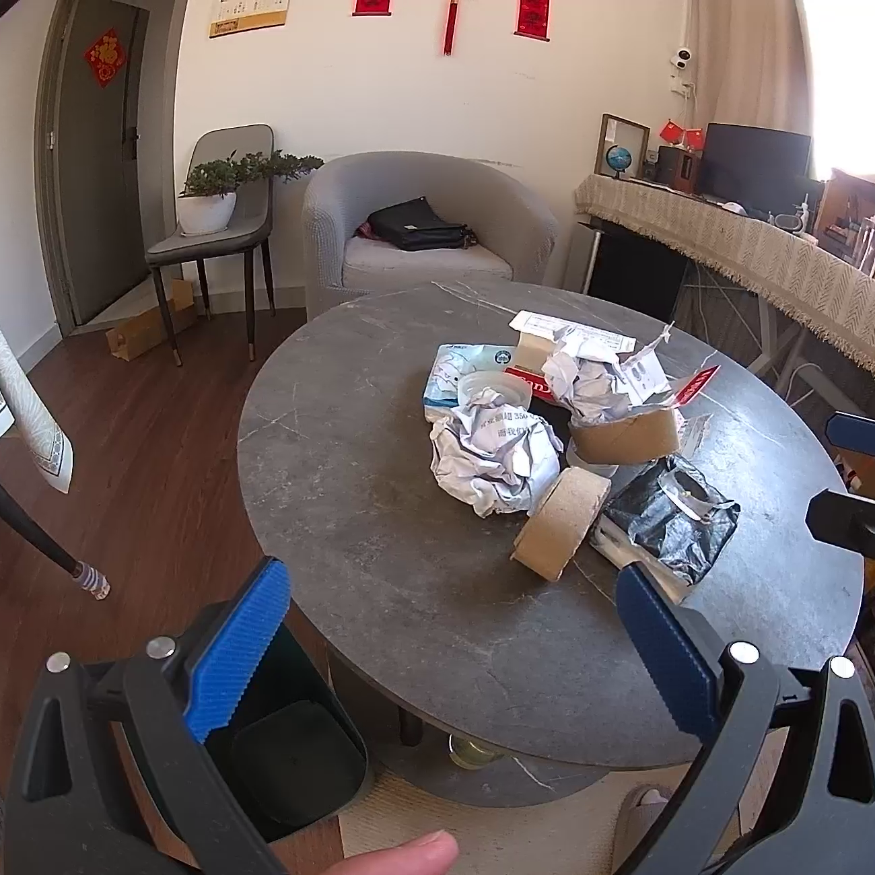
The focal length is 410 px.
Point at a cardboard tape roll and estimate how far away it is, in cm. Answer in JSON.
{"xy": [567, 511], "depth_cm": 14.4}
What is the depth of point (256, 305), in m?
1.60
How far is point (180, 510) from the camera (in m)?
0.77
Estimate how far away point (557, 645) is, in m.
0.14
